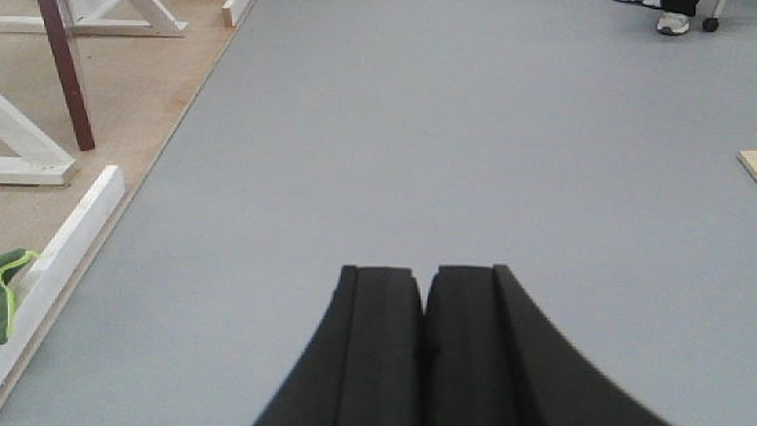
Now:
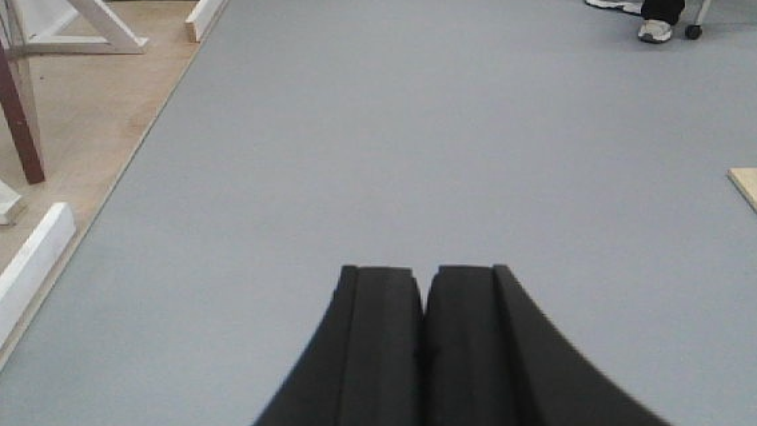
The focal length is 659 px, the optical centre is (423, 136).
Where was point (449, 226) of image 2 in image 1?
[469, 196]
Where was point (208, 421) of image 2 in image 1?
[249, 356]
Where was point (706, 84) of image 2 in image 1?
[722, 74]
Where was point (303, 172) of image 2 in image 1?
[333, 146]
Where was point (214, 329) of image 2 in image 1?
[252, 279]
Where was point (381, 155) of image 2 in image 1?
[406, 132]
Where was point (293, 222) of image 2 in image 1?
[323, 189]
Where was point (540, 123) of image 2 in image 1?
[558, 106]
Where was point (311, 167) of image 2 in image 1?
[341, 142]
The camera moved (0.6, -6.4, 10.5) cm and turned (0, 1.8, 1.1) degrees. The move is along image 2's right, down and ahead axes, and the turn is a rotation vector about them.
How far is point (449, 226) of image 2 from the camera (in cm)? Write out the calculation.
Same point in image 1: (469, 196)
Lens distortion: small
Without the rotation = (469, 196) rotated by (0, -1.8, -1.1) degrees = (449, 195)
Disparity in y = 195 − 226 = -31 px
Pixels from centre = 195 − 136 = 59 px
Depth = (focal length × move down − pixels from centre × move ahead) / disparity = (659 × (-6.4) − 59 × 10.5) / (-31) = (-4217.6 − 619.5) / (-31) = -4837.1 / (-31) = 156.0 cm
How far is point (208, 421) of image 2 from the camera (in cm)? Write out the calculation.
Same point in image 1: (249, 356)
Lens distortion: small
Without the rotation = (249, 356) rotated by (0, -1.8, -1.1) degrees = (231, 361)
Disparity in y = 361 − 421 = -60 px
Pixels from centre = 361 − 136 = 225 px
Depth = (focal length × move down − pixels from centre × move ahead) / disparity = (659 × (-6.4) − 225 × 10.5) / (-60) = (-4217.6 − 2362.5) / (-60) = -6580.1 / (-60) = 109.7 cm
